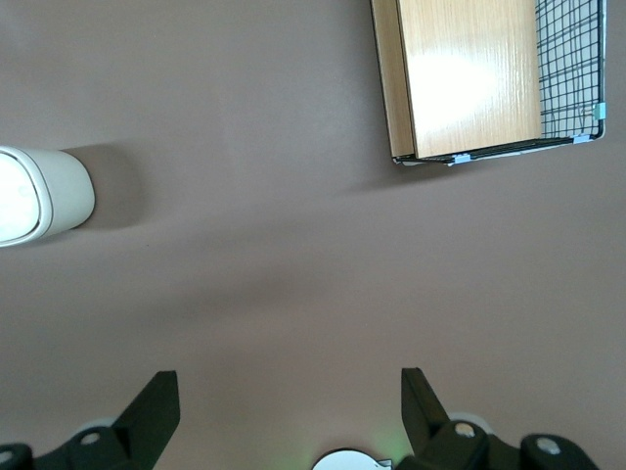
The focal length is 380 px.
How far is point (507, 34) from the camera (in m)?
0.448
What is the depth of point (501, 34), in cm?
44.8
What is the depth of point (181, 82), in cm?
58.7
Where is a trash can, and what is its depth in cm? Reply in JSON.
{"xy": [46, 190], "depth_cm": 49.8}
